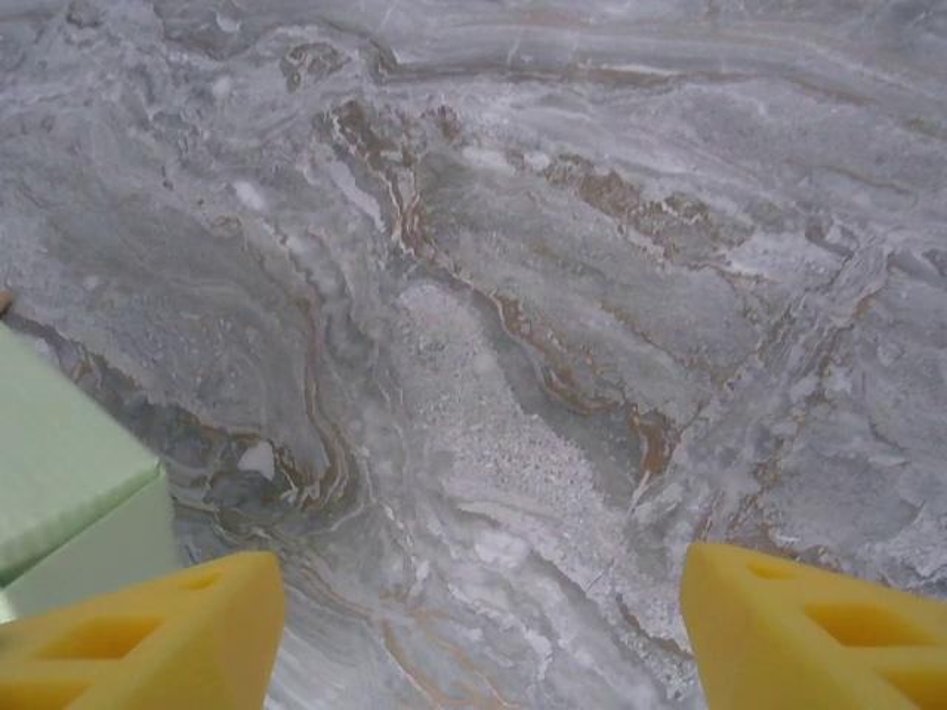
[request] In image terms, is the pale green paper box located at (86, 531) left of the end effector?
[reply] yes
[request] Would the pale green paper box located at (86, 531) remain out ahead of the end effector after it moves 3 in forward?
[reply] no
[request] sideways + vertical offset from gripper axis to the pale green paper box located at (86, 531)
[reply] left: 3.5 in and down: 0.8 in
